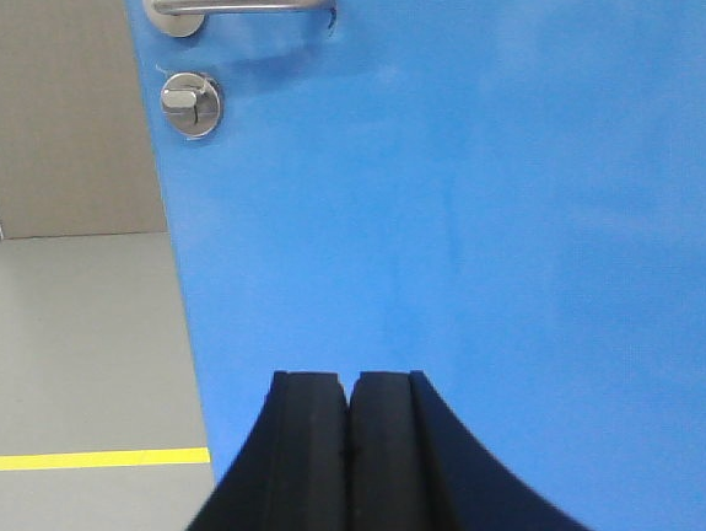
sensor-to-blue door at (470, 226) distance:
534 millimetres
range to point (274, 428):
97 millimetres
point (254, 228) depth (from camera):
554 millimetres
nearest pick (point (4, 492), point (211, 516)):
Point (211, 516)
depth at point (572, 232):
528 millimetres
